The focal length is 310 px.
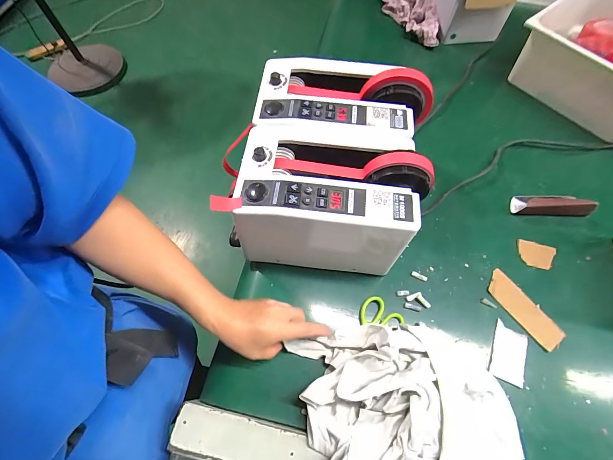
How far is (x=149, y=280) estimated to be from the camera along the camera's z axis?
31.3 cm

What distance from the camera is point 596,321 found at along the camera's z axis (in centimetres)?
43.1

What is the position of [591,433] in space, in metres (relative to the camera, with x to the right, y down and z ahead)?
(0.340, 0.243, 0.370)

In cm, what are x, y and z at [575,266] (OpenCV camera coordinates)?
(40.6, 5.6, 46.7)

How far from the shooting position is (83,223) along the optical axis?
280 mm

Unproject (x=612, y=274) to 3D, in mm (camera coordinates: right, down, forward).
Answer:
(458, 67, 464)

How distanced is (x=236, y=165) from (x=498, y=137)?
498mm

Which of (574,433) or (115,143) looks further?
(574,433)

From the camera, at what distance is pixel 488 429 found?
0.355 metres

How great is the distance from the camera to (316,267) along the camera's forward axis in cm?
44.9

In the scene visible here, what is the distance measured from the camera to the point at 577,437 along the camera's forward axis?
1.210 ft

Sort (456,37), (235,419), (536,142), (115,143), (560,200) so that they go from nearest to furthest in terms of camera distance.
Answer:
(115,143)
(235,419)
(560,200)
(536,142)
(456,37)

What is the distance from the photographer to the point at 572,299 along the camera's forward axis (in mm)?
443

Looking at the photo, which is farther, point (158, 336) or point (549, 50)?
point (549, 50)

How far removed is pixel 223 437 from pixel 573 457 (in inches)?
15.97

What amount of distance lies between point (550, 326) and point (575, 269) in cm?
10.9

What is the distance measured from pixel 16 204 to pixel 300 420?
35.0cm

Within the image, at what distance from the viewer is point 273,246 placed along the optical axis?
1.369 feet

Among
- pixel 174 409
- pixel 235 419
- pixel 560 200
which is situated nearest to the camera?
pixel 235 419

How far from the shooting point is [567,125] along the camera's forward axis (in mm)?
611

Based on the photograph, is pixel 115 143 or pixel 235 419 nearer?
pixel 115 143

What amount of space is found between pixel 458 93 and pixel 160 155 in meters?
1.444

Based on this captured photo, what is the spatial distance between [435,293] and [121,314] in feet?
1.329
